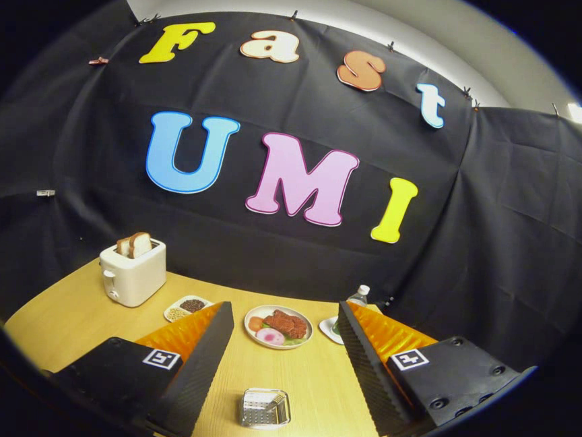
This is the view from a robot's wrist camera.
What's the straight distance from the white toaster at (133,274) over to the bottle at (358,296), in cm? 58.8 cm
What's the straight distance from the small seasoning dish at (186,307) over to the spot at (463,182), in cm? 123.4 cm
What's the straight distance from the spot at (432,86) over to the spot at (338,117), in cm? 58.0 cm
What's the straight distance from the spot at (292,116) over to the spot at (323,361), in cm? 82.7 cm
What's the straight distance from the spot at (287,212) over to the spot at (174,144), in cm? 46.5 cm
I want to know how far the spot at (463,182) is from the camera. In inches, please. 31.0 in
